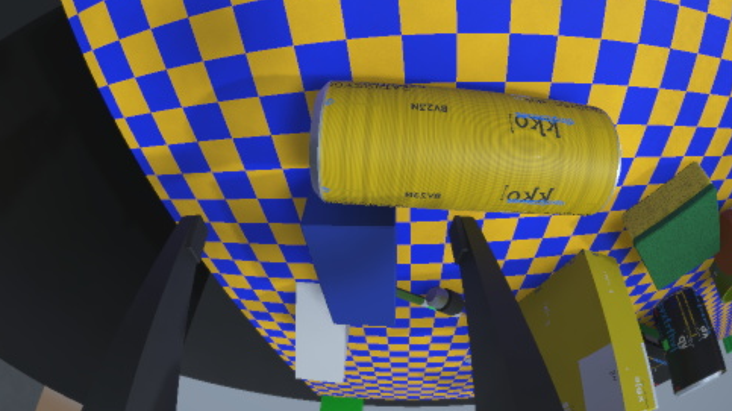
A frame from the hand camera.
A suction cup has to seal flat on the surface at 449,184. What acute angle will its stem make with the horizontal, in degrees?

83

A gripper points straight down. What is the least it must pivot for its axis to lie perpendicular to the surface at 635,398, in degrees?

90

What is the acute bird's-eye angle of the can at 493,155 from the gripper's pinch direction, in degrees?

1

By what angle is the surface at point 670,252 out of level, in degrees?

0

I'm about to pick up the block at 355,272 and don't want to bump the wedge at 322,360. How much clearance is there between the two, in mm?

14

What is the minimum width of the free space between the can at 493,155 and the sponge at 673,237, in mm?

84

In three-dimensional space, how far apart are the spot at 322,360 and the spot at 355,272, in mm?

142

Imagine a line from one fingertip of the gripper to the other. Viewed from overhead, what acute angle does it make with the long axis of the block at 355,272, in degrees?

83

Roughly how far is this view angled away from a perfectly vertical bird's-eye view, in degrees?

47

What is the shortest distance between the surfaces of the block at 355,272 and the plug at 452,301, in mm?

29

